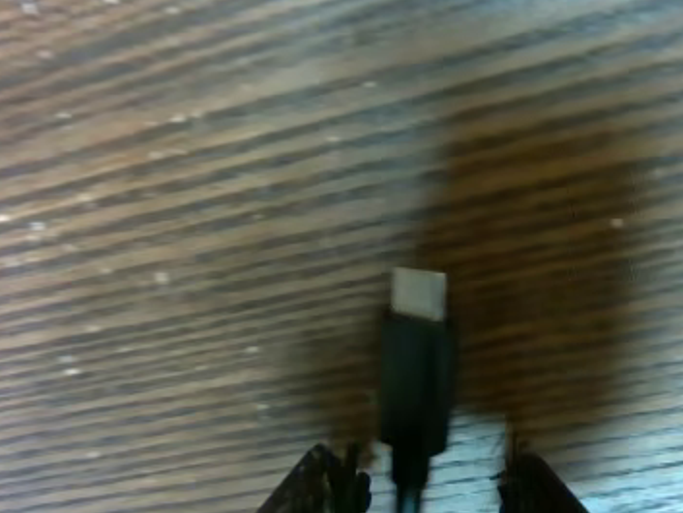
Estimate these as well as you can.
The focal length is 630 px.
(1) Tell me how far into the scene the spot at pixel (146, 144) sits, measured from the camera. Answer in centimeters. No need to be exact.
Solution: Roughly 10 cm.
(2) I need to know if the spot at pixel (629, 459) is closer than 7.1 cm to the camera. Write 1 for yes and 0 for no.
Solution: 0
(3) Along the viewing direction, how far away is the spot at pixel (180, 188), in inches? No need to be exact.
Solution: Looks like 4 in.
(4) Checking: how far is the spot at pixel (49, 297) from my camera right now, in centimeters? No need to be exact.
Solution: Around 11 cm.
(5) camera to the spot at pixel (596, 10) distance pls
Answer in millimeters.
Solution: Roughly 81 mm from the viewpoint.
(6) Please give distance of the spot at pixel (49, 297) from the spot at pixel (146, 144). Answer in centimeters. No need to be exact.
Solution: Best guess: 3 cm.
